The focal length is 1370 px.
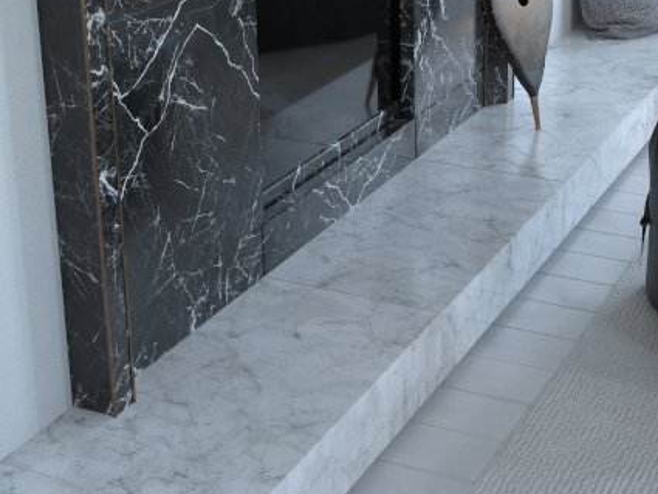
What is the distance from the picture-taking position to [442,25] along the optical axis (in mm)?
3068

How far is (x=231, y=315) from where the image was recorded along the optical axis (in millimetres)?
2390

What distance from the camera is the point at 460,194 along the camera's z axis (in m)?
2.86

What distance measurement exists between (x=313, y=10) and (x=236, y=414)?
34.3 inches

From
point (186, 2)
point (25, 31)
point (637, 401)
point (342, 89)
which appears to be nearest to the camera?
point (25, 31)

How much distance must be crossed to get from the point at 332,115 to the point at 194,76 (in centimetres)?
60

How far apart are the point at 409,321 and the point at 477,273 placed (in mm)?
226

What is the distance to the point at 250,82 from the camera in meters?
2.36

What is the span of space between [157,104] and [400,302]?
579 mm

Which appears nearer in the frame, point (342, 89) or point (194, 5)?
point (194, 5)

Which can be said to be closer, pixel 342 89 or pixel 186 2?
pixel 186 2

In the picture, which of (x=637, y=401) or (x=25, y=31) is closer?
(x=25, y=31)

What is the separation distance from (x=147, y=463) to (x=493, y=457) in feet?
1.89

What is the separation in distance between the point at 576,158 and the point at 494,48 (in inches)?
17.5

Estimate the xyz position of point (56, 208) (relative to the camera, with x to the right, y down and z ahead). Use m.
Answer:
(-0.39, -0.06, 2.00)

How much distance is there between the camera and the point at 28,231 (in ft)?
6.44

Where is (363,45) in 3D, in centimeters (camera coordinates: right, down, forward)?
(7, -42, 283)

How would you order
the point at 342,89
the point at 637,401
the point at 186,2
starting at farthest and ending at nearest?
the point at 342,89
the point at 637,401
the point at 186,2

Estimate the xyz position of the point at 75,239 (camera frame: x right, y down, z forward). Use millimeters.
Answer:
(-361, -13, 2007)

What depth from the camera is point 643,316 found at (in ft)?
8.71

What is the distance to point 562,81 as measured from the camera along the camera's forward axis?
3.57 meters

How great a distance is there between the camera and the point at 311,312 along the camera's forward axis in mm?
2392

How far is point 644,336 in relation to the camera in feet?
8.48
